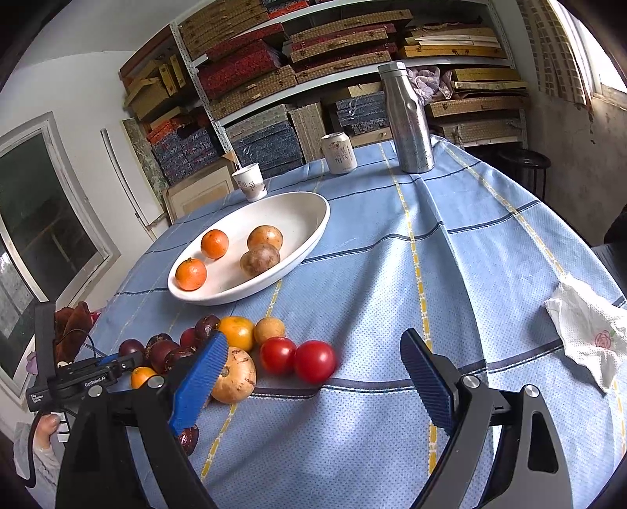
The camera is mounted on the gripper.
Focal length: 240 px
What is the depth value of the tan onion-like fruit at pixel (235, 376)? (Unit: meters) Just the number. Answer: 0.159
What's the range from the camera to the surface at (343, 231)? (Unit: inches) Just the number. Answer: 12.3
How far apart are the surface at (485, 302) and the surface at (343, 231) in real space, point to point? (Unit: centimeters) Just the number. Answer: 19.9
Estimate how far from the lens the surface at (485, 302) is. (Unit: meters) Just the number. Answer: 0.156
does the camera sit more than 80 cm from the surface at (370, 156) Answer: no
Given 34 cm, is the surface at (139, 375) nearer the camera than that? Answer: yes
